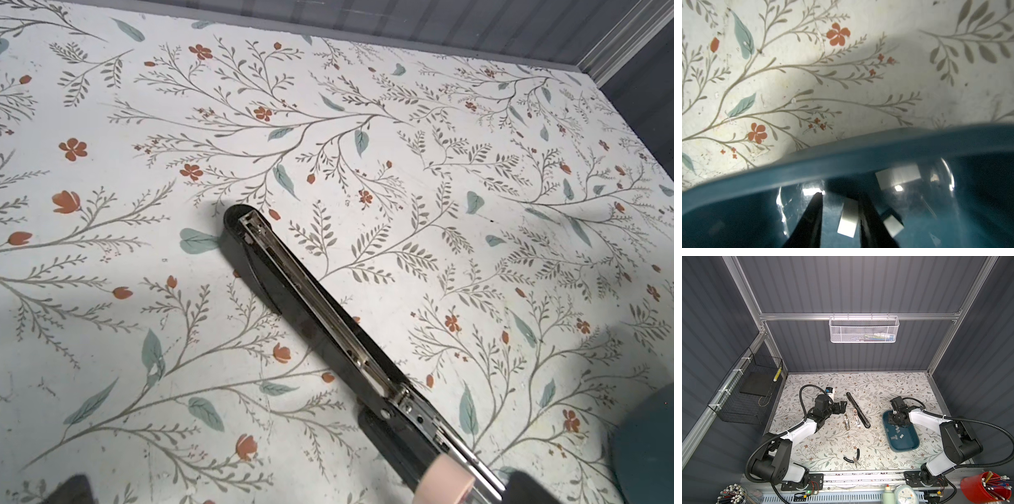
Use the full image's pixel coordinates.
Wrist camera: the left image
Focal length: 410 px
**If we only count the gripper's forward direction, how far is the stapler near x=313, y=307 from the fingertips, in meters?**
0.142 meters ahead.

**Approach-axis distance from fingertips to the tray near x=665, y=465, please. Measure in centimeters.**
Close to 10.9 centimeters.

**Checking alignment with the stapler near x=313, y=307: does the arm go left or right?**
For the stapler near x=313, y=307, it's right.

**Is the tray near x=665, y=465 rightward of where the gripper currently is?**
yes

